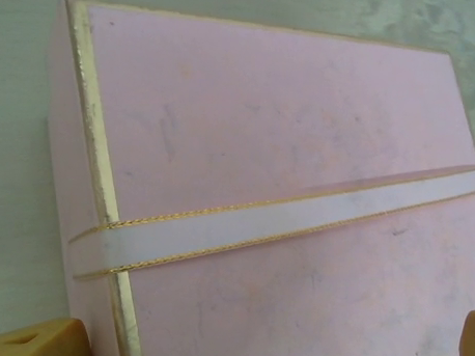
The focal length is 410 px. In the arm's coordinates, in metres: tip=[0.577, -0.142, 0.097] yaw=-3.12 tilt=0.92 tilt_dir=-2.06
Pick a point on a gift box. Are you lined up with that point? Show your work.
Gift box: pixel (282, 249)
Spot straight below the gripper: (269, 331)
Gap right in the picture ≈ 0.002 m
Gap up in the picture ≈ 0.020 m
Picture right, in the arm's axes = (cos(yaw), sin(yaw)) = (cos(-3.12), sin(-3.12)) = (-1.000, -0.022)
Picture up, in the arm's axes = (-sin(yaw), cos(yaw)) = (0.022, -1.000)
Move = gap right * picture right + gap up * picture up = 0.002 * (-1.000, -0.022) + 0.020 * (0.022, -1.000) = (-0.002, -0.020) m
Target = tip + move = (0.577, -0.142) + (-0.002, -0.020) = (0.575, -0.162) m
Distance to move = sqrt((-0.002)^2 + (-0.020)^2) = 0.02010 m
Lined up (within 0.02 m)? 0.02010 >= 0.02, so no
